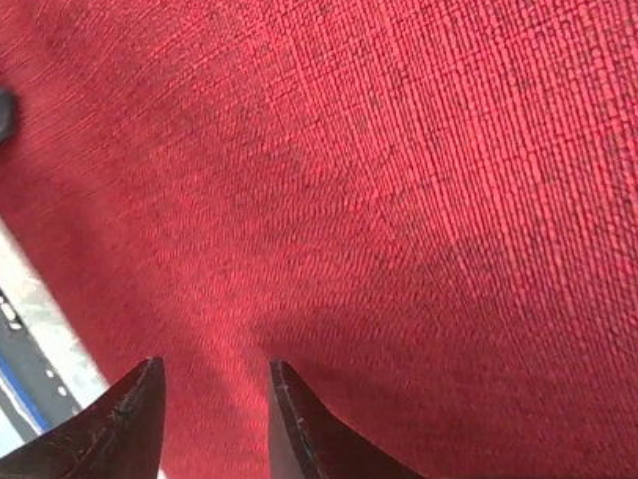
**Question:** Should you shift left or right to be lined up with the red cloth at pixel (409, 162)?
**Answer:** I'm going with right.

